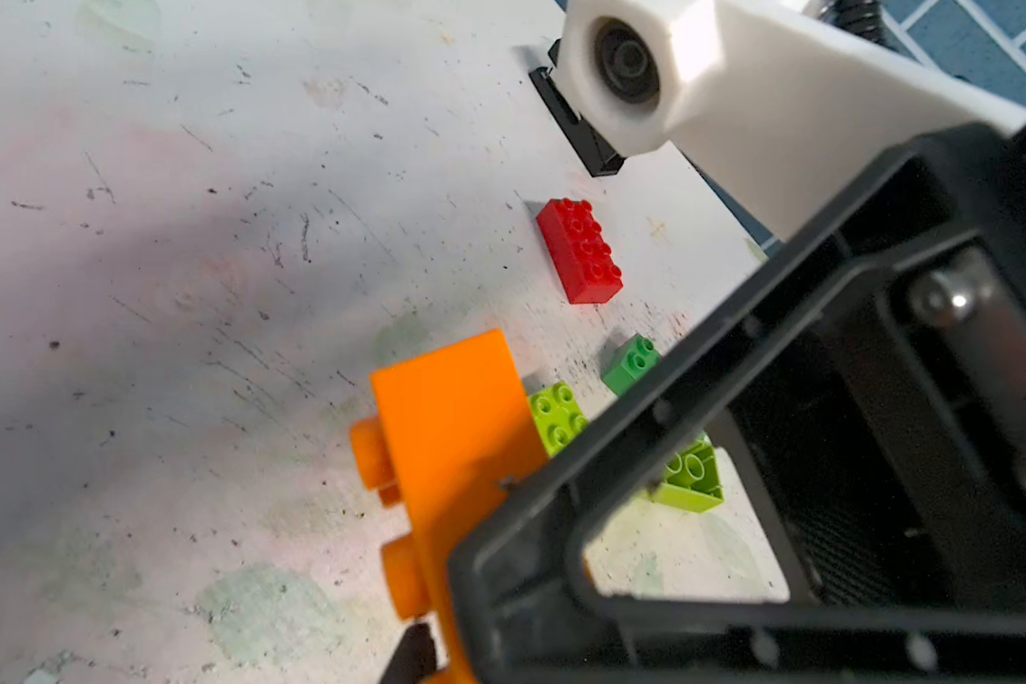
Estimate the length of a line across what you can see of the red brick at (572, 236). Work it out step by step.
Physical span ≈ 6.7 cm
Edges: (556, 199), (602, 304)
Apparent span = √((602 − 556)² + (304 − 199)²) = 115 px
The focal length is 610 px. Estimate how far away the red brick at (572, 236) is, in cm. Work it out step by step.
Distance from the camera = focal length × physical span / apparent span = 610 × 6.7 / 115 = 35.5 cm
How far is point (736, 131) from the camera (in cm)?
11.1
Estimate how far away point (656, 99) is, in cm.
11.5
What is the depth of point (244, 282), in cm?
27.0
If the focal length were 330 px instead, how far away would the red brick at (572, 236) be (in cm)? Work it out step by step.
Distance from the camera = focal length × physical span / apparent span = 330 × 6.7 / 115 = 19.2 cm
